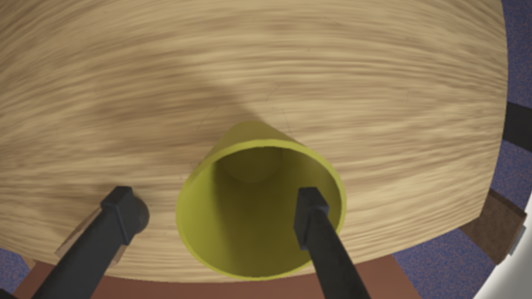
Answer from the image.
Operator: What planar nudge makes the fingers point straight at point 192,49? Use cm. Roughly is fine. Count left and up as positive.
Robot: (3, 9)
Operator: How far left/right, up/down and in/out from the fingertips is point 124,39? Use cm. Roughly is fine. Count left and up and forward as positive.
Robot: (9, 11, 11)
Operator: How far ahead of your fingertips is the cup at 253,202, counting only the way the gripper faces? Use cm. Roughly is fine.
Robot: 7
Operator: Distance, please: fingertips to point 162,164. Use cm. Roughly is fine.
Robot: 13
